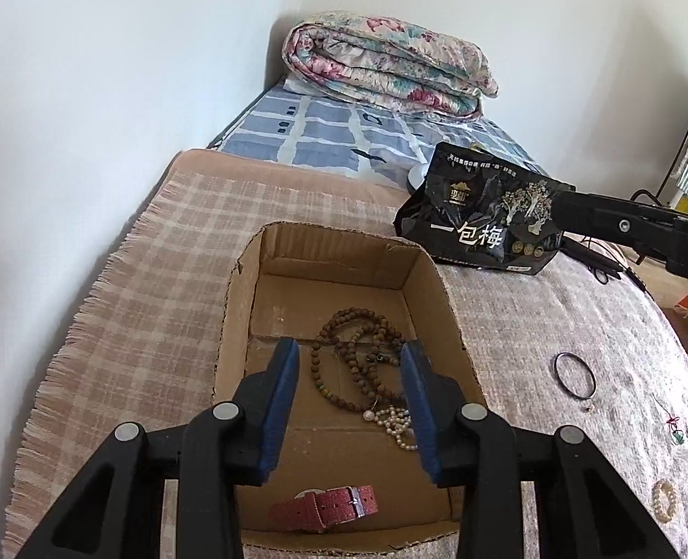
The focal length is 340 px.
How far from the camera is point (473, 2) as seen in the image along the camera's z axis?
3.448 ft

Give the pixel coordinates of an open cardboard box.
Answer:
(456, 333)

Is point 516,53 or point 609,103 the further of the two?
point 609,103

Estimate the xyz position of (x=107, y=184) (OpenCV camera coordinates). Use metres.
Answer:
(-0.255, -0.098, 0.285)

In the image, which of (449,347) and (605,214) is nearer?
(605,214)

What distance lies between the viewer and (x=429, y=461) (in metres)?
0.074

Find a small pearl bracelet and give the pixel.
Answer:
(398, 426)

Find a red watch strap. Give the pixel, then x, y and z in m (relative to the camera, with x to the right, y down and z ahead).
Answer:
[327, 508], at (-0.009, 0.118, 0.144)

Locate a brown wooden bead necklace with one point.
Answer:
(352, 349)

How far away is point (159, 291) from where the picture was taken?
0.291 meters

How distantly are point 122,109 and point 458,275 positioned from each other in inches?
17.62

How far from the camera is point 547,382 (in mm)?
308

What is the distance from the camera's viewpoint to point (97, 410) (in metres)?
0.191

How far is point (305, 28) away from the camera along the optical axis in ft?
2.614

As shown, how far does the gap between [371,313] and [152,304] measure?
0.207 m

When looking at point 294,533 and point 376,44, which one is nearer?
point 294,533

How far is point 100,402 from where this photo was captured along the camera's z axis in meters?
0.197

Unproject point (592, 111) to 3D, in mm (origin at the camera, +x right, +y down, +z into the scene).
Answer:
(1421, -935, 1347)

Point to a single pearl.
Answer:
(369, 413)

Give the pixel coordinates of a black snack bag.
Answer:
(483, 224)

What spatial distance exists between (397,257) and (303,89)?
0.879m

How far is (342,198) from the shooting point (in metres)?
0.483

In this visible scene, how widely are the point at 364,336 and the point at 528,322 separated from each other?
224 millimetres
